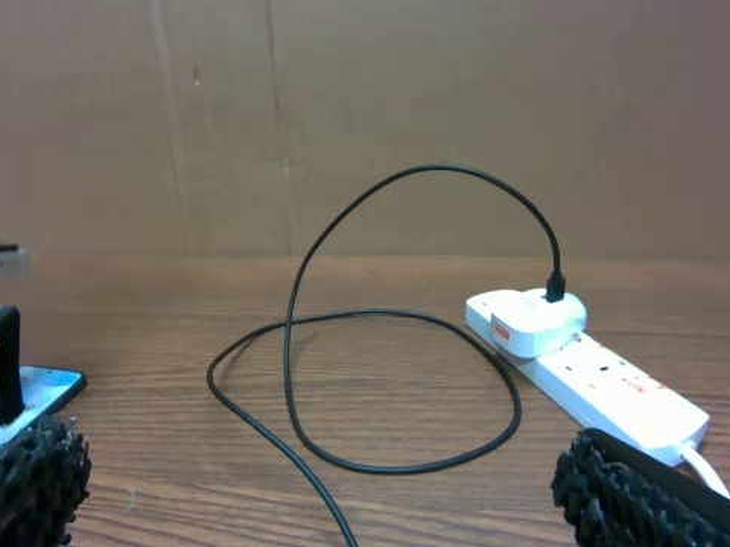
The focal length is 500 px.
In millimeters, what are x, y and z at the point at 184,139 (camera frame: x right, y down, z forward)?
(-228, -170, 608)

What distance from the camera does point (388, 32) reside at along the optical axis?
21.08 inches

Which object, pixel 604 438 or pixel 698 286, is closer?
pixel 604 438

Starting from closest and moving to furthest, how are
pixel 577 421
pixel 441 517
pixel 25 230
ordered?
pixel 441 517, pixel 577 421, pixel 25 230

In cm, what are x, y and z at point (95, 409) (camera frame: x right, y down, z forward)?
(-21.8, 11.0, 38.4)

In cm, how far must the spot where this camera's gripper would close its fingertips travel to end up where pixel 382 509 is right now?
23.0

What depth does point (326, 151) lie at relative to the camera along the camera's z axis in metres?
0.595

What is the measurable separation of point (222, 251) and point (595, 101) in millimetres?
484

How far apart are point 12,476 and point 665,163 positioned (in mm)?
639

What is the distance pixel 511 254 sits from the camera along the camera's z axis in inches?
24.49

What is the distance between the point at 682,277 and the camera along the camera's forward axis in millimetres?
553

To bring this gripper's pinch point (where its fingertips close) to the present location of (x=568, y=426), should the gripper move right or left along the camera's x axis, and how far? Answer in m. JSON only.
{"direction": "right", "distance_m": 0.148}

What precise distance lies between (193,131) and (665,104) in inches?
21.01

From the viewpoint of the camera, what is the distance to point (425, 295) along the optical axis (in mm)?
536

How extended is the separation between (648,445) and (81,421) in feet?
1.308

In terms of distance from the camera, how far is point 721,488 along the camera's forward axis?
0.290 metres

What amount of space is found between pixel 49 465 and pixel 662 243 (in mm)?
657

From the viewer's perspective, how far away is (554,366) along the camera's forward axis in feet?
1.234

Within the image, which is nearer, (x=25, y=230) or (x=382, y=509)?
(x=382, y=509)

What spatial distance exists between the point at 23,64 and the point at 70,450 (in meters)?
0.696

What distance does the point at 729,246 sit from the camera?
59.0 cm

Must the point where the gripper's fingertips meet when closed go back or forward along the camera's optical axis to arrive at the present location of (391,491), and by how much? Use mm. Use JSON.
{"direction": "forward", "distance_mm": 214}

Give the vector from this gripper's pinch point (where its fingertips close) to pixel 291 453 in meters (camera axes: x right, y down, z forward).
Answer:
(-0.042, 0.082, 0.222)

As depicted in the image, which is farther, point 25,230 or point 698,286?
point 25,230

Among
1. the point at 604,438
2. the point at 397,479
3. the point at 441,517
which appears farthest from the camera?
the point at 397,479

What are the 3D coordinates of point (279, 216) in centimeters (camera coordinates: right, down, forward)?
(-11.2, -7.4, 63.6)

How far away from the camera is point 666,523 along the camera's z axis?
7.3cm
